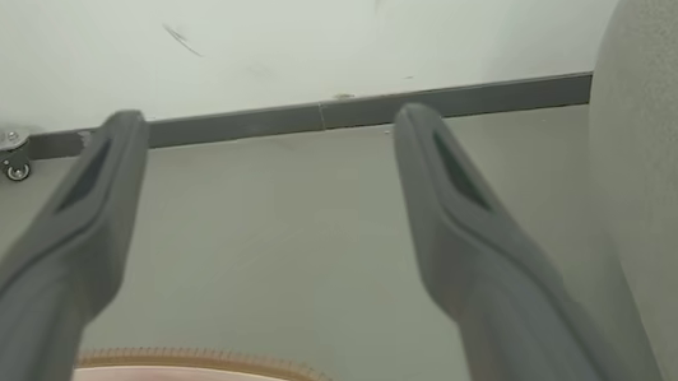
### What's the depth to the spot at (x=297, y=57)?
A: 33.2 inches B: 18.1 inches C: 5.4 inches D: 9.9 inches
A

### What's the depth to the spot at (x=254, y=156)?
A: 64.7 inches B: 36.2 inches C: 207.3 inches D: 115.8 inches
B

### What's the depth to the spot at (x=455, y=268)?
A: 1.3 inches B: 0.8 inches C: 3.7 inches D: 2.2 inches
C

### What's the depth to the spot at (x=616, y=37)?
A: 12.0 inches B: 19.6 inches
B

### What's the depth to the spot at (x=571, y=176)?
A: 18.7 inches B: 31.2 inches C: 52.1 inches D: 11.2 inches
B

